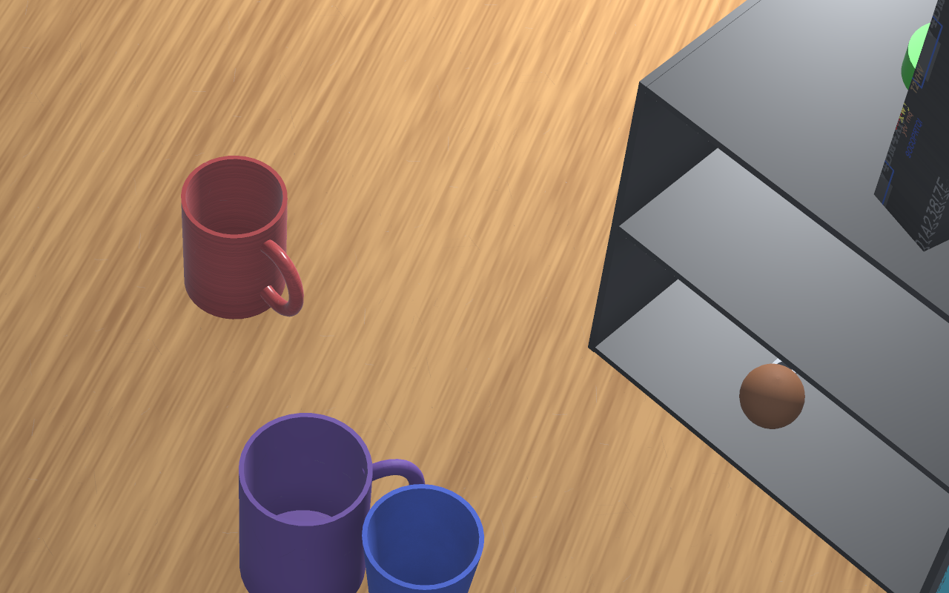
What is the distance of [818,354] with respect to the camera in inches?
57.68

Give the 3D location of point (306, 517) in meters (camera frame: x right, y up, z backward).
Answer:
(-0.106, -0.140, -1.525)

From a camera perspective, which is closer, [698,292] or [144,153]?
[698,292]

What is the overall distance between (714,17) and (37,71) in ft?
1.655

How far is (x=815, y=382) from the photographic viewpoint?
1.454 meters

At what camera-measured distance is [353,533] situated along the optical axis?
1430mm

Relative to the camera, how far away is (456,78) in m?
1.760

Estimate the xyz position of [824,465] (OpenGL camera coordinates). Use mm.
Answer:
(229, -111, -1576)

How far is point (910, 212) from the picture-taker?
1344 millimetres

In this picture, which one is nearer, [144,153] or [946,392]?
[946,392]

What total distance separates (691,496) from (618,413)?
0.077 m

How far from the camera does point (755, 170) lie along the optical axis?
1.376 metres

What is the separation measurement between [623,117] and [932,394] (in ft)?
1.278

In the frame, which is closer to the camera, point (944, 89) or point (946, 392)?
point (944, 89)

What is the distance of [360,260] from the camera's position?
1.655 meters

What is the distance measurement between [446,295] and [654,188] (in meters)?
0.193

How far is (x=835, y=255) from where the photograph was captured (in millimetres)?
1512
